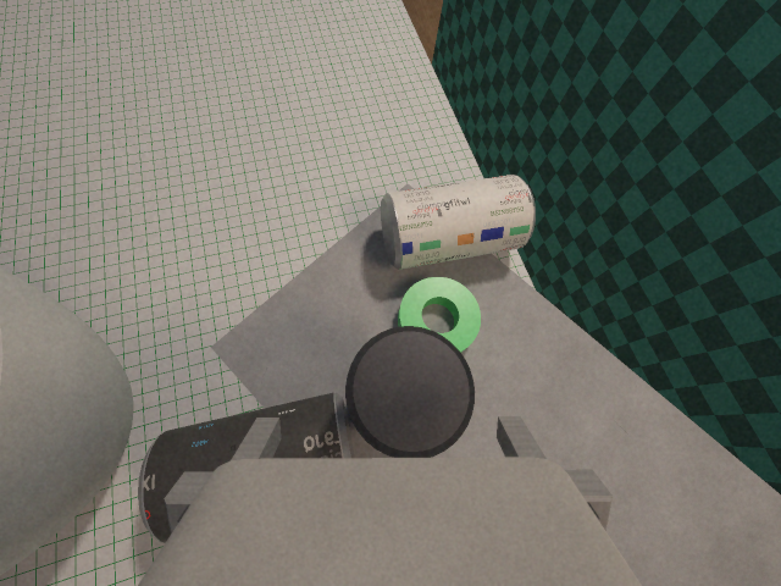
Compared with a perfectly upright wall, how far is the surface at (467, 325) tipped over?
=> 90°
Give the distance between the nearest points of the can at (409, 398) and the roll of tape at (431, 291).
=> 13 millimetres
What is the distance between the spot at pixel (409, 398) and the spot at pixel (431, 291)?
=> 145 millimetres
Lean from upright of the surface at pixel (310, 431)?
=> 72°
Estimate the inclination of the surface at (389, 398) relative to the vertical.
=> 90°
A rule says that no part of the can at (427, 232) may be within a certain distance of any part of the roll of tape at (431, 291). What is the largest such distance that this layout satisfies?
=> 12 millimetres
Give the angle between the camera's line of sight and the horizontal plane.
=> 69°
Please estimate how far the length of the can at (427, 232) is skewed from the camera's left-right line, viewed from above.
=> 13°
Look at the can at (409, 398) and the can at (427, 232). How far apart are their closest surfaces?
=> 75 millimetres
